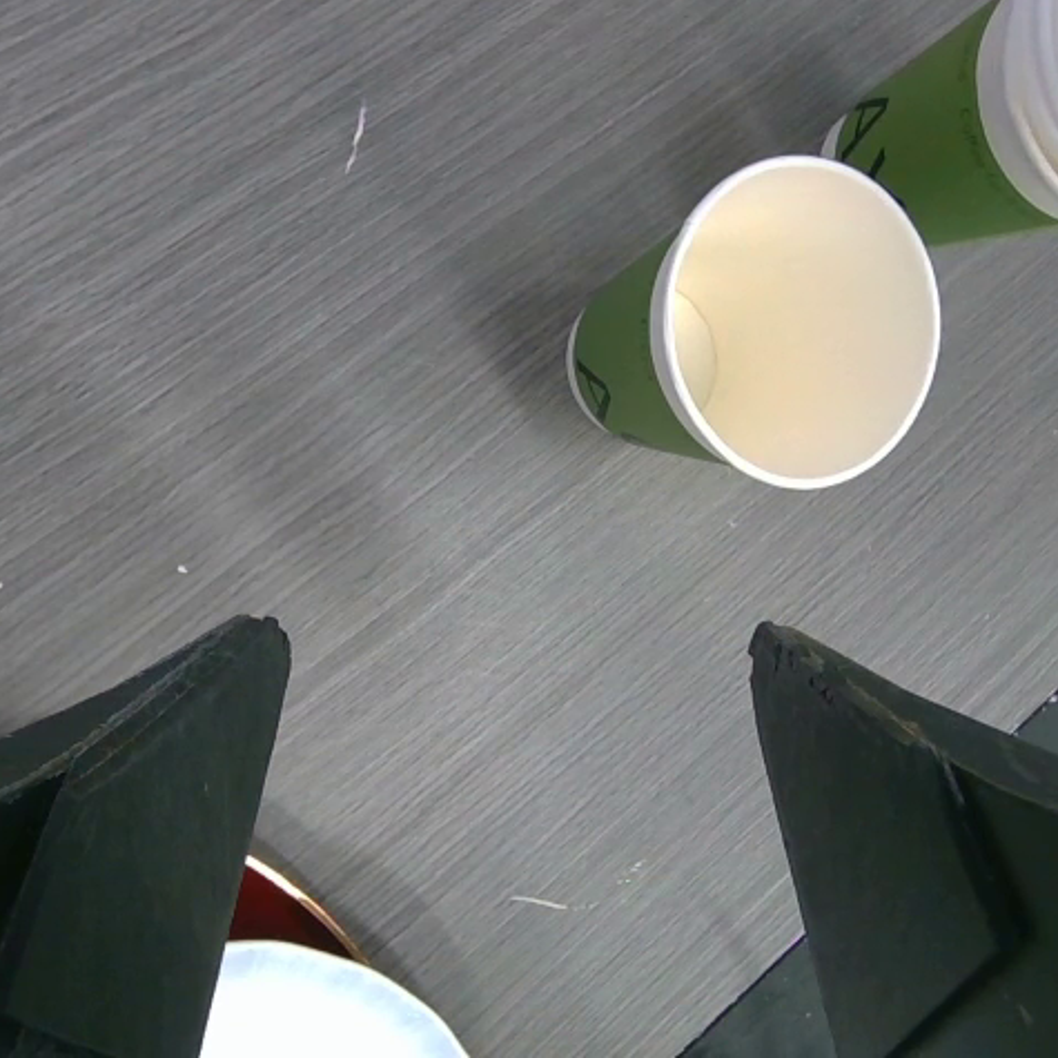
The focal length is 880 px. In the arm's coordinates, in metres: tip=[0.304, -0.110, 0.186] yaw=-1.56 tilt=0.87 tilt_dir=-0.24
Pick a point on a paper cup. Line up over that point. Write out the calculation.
Paper cup: at (767, 344)
Where the gripper would land: (380, 557)
Error right in the image ≈ 0.128 m
Error up in the image ≈ 0.075 m
Image right, in the arm's axes = (cos(yaw), sin(yaw)) = (cos(-1.56), sin(-1.56)) = (0.011, -1.000)
Image up, in the arm's axes = (-sin(yaw), cos(yaw)) = (1.000, 0.011)
Move = error right · image right + error up · image up = 0.128 · (0.011, -1.000) + 0.075 · (1.000, 0.011) = (0.076, -0.127) m
Target = tip + move = (0.304, -0.110) + (0.076, -0.127) = (0.380, -0.237) m
Length of the move = √(0.076² + (-0.127)²) = 0.148 m
Lined up to begin with (within 0.02 m)? 0.148 ≥ 0.02, so no
